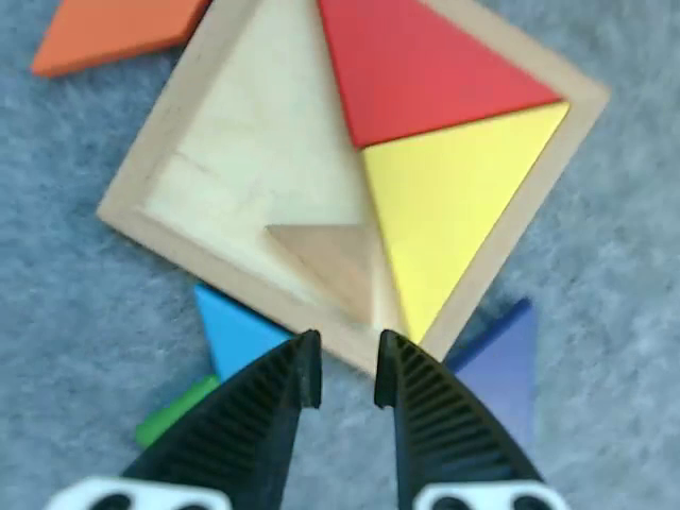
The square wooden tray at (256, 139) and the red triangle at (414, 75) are 2 inches apart.
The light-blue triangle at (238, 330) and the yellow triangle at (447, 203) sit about 3 inches from each other.
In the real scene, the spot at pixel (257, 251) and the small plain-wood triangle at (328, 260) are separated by 1 inch, point to point.
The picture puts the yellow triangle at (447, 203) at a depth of 6 inches.
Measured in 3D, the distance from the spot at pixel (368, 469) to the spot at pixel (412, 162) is 4 inches.
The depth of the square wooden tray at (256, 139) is 6 inches.
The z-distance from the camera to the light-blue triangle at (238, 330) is 6 inches.
